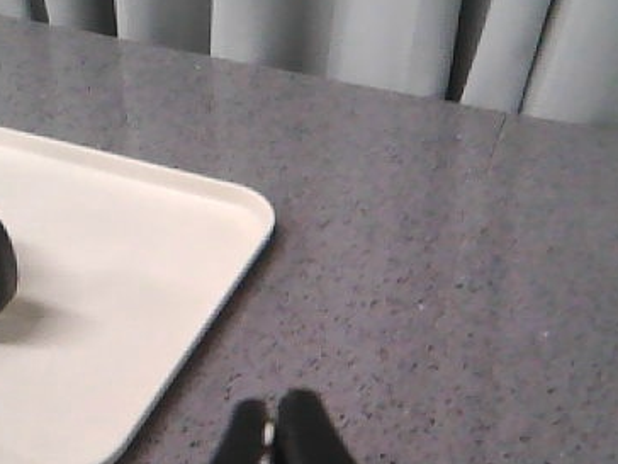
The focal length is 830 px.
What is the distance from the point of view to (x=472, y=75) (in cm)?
60.1

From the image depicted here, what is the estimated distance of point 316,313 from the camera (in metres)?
0.408

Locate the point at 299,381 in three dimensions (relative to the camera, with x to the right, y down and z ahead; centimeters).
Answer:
(-0.4, 6.6, 37.0)

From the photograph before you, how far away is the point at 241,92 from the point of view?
0.604 meters

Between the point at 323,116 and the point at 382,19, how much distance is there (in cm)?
8.5

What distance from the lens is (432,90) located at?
2.020 ft

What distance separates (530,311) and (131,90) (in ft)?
1.066

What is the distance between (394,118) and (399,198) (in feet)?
0.339

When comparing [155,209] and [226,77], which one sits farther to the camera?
[226,77]

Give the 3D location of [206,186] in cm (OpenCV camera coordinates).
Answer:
(-5.9, -2.6, 47.5)

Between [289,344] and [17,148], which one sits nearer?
[289,344]

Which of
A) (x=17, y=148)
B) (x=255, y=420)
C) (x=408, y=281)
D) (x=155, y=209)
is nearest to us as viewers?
(x=255, y=420)

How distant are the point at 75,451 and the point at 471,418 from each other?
0.164 meters

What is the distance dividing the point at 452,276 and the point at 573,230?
0.089 m

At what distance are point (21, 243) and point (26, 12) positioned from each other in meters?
0.336

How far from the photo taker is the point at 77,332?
15.07 inches

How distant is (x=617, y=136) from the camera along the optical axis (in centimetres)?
58.1

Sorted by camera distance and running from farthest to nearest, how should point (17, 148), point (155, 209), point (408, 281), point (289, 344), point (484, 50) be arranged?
point (484, 50), point (17, 148), point (155, 209), point (408, 281), point (289, 344)

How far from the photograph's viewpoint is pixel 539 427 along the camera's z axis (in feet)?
1.179

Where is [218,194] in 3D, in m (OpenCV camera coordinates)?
(-0.052, -0.021, 0.474)

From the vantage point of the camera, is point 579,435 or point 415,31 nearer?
point 579,435

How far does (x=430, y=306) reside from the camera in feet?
1.377

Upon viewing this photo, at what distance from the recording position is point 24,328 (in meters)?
0.383
